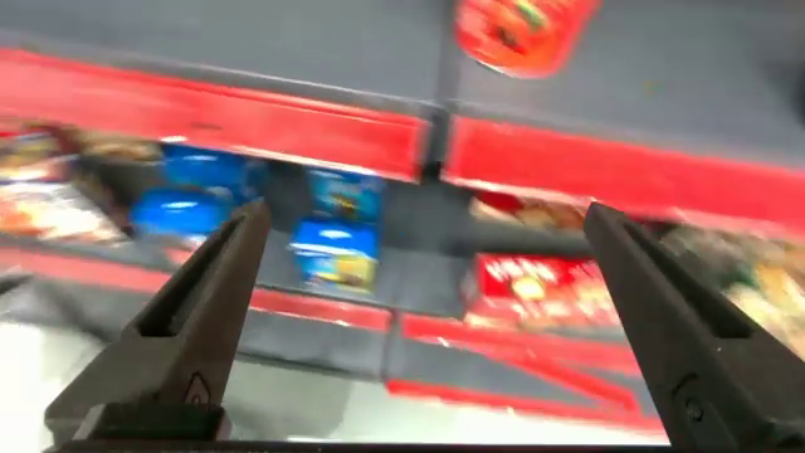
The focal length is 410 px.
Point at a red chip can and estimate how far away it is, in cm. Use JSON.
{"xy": [522, 29], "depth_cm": 23.7}
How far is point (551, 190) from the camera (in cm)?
27.8
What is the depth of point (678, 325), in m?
0.082
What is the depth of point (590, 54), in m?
0.277
